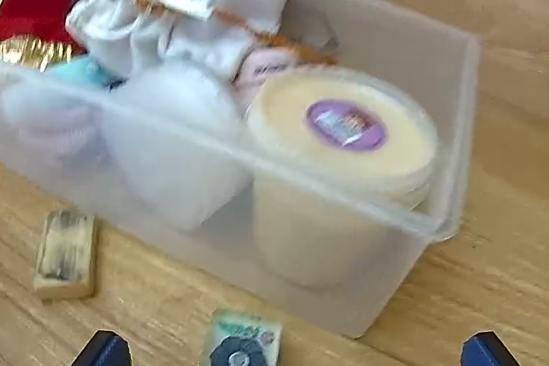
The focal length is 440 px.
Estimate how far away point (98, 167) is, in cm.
15.7
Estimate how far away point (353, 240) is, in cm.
12.5
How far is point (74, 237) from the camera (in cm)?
16.8
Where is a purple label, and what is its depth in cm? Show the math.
Position in the image: (341, 124)
Edges: (309, 109), (384, 142)
Apparent size = sqrt((384 - 309)^2 + (142 - 109)^2) = 82 px
True size: about 2.9 cm
Distance = focal length * true size / apparent size = 440 * 2.9 / 82 = 15.6 cm
